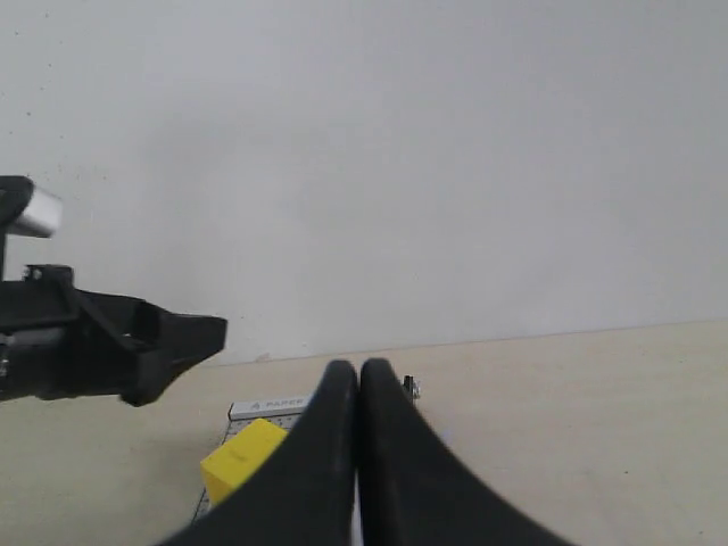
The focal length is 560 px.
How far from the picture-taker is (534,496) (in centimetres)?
47.3

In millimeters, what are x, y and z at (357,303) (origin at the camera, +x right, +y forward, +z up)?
(-1, 689, -75)

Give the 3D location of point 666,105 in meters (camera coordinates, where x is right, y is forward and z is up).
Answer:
(0.308, 0.568, 0.136)

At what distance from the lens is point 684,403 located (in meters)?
0.548

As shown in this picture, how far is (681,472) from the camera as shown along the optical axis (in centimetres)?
47.3

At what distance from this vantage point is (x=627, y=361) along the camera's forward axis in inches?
24.42

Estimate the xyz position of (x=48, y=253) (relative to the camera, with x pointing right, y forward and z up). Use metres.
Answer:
(-0.379, 0.695, -0.014)

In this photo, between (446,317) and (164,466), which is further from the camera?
(446,317)

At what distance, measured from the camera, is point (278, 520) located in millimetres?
64

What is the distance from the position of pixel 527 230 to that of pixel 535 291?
0.263 feet

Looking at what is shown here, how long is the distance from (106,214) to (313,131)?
0.887 ft

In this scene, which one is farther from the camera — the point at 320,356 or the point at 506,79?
the point at 320,356

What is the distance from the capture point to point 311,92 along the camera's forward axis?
1.934ft

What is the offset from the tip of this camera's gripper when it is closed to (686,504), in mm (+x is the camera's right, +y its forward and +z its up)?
(257, 324, -172)

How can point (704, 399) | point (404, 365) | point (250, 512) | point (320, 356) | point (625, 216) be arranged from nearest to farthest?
point (250, 512) < point (704, 399) < point (625, 216) < point (404, 365) < point (320, 356)

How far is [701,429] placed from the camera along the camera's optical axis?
51.3cm

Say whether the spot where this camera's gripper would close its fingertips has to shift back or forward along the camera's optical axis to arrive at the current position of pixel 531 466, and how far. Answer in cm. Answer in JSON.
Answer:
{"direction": "forward", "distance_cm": 38.2}

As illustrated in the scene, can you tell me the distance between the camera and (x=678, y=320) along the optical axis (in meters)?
0.665

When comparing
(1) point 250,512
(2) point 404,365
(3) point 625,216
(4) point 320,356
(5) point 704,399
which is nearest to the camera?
(1) point 250,512

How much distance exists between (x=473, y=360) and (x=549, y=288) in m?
0.123

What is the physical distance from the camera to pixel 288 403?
0.569 metres

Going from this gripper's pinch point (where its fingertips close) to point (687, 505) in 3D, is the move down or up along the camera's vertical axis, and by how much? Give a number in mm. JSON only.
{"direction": "down", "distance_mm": 172}

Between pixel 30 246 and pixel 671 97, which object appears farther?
pixel 30 246

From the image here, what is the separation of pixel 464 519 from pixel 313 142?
22.35 inches

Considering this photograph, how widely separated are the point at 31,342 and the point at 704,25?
0.607 meters

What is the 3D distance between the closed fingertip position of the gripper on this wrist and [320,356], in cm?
61.4

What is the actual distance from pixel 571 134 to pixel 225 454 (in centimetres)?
45.0
